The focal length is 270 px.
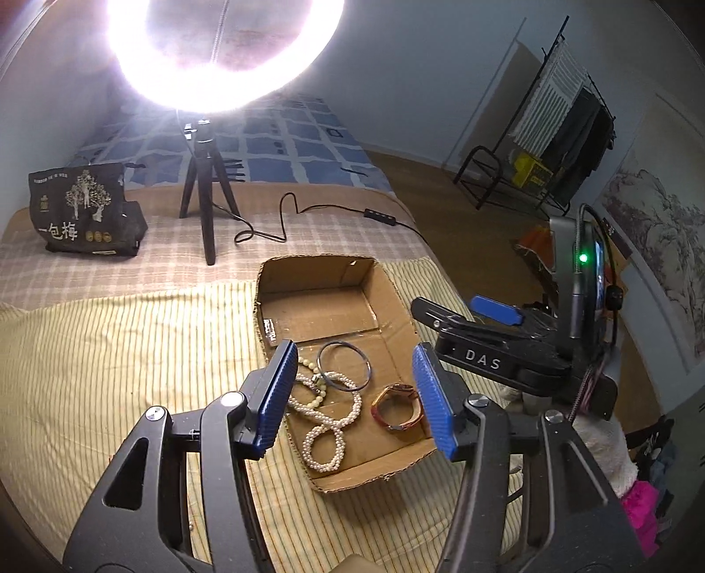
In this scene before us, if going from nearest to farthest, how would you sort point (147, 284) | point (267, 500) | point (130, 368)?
point (267, 500)
point (130, 368)
point (147, 284)

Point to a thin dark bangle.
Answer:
(343, 366)

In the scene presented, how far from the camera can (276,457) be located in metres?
0.23

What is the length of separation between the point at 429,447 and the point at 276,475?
165 mm

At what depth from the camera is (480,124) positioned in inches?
69.00

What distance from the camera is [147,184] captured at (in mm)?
428

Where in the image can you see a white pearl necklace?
(328, 423)

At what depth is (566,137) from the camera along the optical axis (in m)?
1.41

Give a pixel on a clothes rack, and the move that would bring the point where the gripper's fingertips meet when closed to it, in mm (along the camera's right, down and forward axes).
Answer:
(550, 145), offset (1623, -1126, 1466)

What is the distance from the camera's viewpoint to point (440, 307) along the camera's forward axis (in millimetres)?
196

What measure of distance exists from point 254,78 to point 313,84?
138.5cm

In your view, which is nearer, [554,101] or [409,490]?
[409,490]

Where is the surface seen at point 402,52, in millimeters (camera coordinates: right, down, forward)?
(300, -1380, 1222)

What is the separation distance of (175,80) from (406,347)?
0.43 m

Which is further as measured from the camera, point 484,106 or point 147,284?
point 484,106

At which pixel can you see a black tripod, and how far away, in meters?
(205,185), 0.313 meters

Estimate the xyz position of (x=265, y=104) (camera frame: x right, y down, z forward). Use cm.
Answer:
(-37.8, -74.8, 95.4)

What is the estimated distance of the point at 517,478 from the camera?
0.27 meters

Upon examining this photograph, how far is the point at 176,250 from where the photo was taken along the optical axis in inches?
13.87

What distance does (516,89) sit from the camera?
1.50 metres

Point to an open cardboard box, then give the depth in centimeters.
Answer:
(325, 273), 37.1 centimeters

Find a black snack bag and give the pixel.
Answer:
[84,211]

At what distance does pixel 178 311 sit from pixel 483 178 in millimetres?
2522
